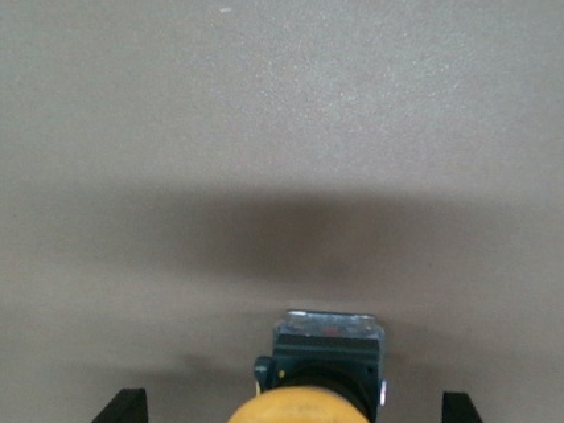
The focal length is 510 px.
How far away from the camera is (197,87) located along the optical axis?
0.183 m

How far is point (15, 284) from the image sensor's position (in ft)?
0.650

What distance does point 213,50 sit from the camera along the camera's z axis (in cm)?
18.1

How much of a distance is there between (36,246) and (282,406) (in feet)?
0.417

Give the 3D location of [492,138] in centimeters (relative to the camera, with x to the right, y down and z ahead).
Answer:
(7.4, -2.6, 17.3)

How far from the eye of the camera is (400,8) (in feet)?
0.564

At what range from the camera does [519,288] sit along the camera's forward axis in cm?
17.8

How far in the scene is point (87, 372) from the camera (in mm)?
199

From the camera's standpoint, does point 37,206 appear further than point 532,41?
Yes

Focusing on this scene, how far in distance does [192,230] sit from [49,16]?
3.48 inches

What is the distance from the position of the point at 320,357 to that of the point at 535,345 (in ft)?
0.283

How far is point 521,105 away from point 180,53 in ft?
0.393

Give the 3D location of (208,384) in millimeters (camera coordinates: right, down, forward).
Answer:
(-28, 65, 195)

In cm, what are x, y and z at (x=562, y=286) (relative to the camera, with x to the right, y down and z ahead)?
(10.2, 2.7, 17.6)

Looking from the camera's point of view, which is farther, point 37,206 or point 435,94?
point 37,206

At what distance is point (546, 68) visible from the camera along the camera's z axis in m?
0.168

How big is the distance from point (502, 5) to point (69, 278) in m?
0.182

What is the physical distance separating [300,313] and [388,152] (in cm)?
6.6

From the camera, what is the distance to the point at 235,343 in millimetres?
192

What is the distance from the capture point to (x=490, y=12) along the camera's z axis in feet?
0.553
